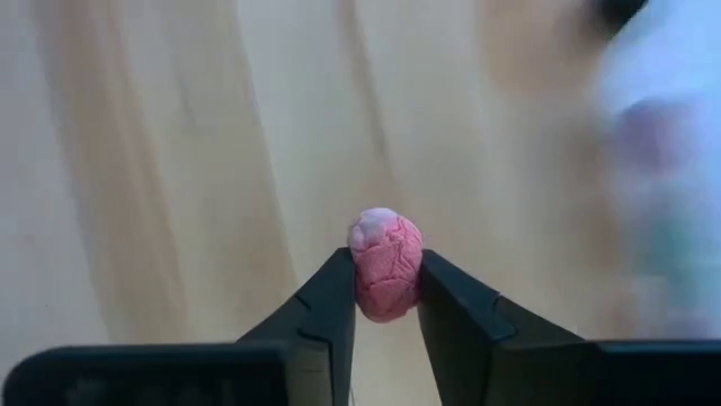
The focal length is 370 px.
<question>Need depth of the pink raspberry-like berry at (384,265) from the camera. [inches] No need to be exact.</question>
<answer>4in</answer>
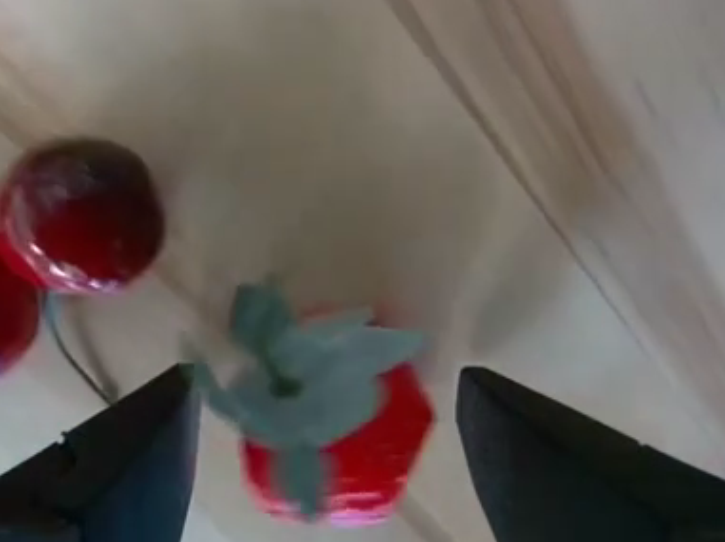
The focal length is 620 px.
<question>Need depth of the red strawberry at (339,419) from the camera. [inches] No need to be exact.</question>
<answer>4in</answer>
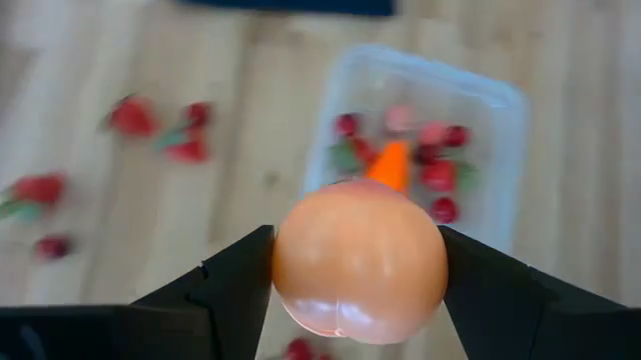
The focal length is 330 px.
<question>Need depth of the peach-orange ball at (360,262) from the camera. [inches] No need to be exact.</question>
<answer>3in</answer>
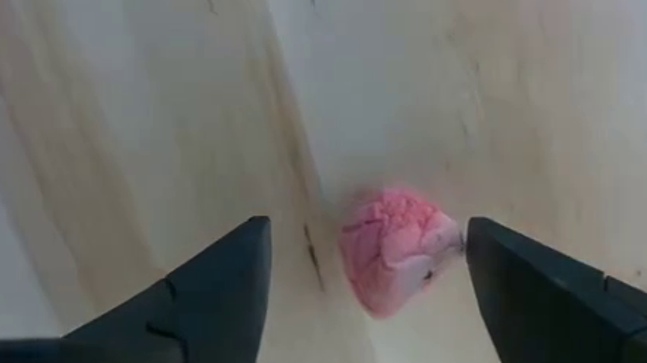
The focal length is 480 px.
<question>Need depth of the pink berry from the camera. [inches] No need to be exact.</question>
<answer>4in</answer>
